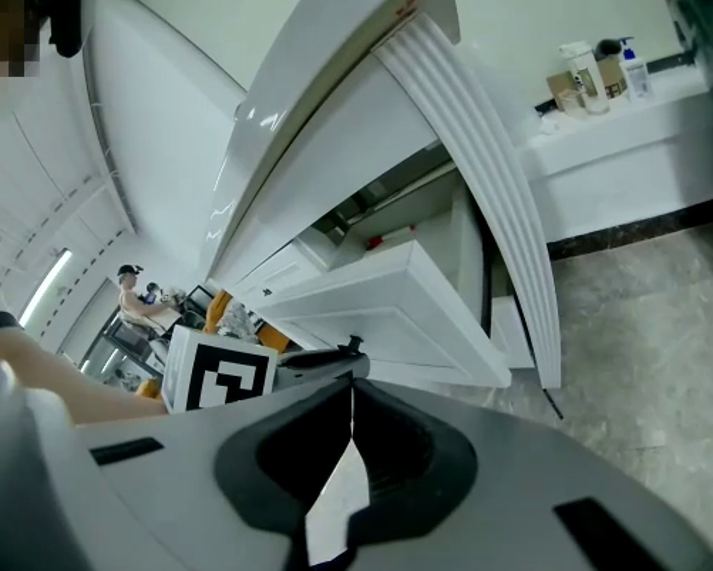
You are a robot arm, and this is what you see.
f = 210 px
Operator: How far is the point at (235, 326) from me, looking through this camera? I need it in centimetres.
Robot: Close to 110.7 cm.
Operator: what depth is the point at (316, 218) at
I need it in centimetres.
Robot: About 28.5 cm from the camera.
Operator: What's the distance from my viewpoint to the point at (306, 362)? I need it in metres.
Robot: The camera is 0.248 m from the point at (306, 362).
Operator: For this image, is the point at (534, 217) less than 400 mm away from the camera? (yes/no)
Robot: Yes.
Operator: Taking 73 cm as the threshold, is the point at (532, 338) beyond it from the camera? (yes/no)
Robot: No.
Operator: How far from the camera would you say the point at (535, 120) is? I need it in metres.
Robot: The point at (535, 120) sits about 0.388 m away.
